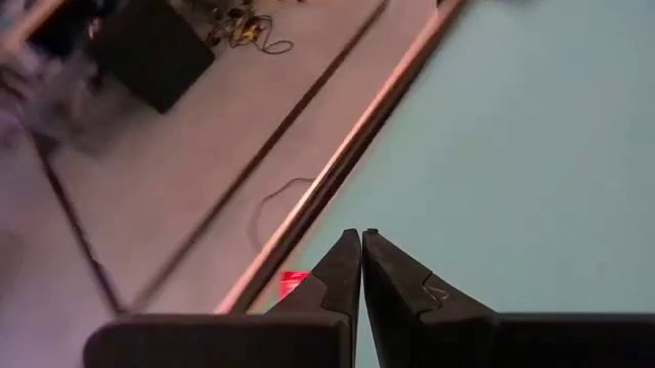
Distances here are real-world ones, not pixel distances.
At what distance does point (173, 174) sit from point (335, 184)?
2.062 metres

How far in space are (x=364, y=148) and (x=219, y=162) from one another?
1775 millimetres

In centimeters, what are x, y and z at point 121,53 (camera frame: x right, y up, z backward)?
(-135.2, 86.8, -212.1)

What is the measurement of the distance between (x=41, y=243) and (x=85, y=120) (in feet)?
3.839

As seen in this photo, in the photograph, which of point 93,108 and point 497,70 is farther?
point 93,108

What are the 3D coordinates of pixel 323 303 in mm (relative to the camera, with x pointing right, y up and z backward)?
(-1, -21, -61)

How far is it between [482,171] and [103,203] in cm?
274.7

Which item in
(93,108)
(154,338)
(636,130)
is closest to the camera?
(154,338)

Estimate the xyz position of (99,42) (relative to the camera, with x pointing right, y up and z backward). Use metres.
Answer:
(-1.422, 0.897, -2.021)

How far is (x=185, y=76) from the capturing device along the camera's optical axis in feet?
8.115

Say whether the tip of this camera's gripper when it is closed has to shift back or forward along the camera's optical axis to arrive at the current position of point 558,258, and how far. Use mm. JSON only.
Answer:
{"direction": "forward", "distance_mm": 209}

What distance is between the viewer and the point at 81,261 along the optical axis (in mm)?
2203

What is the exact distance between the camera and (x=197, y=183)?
2079 mm

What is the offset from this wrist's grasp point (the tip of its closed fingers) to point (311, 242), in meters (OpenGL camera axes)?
(-0.035, -0.054, -0.331)

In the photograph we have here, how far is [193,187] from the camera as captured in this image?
81.60 inches

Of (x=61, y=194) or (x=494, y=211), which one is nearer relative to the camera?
(x=494, y=211)

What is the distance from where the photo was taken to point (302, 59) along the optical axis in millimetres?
2215

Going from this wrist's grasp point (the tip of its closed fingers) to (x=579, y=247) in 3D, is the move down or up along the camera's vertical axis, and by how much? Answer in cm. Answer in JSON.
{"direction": "down", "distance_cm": 3.9}

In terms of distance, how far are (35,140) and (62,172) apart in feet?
2.634

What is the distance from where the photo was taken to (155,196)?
2.200 m

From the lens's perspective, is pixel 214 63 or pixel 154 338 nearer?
pixel 154 338

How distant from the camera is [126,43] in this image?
211.0cm

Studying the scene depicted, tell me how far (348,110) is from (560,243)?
1589 millimetres

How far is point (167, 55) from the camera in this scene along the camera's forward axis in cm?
231.3

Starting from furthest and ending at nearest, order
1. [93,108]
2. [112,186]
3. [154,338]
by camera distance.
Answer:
[93,108] → [112,186] → [154,338]

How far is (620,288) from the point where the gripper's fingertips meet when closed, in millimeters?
312

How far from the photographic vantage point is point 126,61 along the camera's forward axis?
216.6 cm
